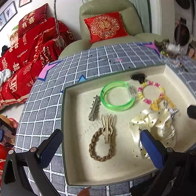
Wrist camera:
what depth is the silver clip at [94, 108] at
Use inches. Number only. -> 7.6
Looking from the camera, how much further away is the beige clip at [107, 126] than the cream dotted scrunchie at [156, 125], in inches? Number only. -> 2.1
What is the distance between the camera and the surface at [103, 168], in inches? Number only. -> 4.8
Relative to the camera, is the cream tray at [75, 165] nearer than the surface at [136, 90]? True or false? -> true
need distance the cream dotted scrunchie at [156, 125] to the beige clip at [107, 126]
Use inches. Number only. -> 3.3
How far off is the surface at [47, 173] from whoever took this picture, in inches? Number only. -> 5.0
At what distance from the camera does the surface at [77, 61] appear, in inches? Number only. -> 14.8
Given 10 inches, is the surface at [70, 116] nearer the camera than that? True or false? -> true
